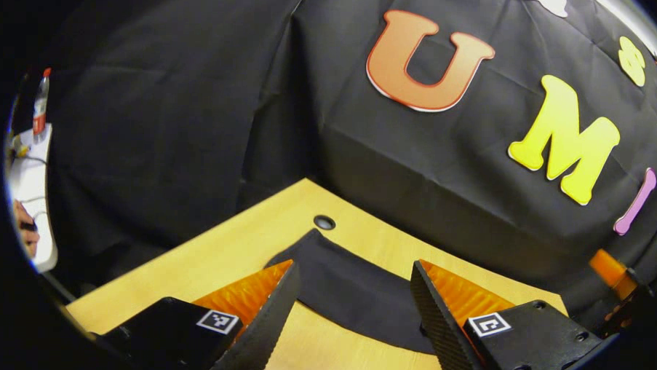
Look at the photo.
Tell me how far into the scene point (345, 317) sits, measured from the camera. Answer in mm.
311

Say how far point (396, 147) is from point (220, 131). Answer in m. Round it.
0.52

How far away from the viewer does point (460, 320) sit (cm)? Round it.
7

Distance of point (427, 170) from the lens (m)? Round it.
0.54

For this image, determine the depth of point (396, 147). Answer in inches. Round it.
22

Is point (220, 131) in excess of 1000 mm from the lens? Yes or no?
no

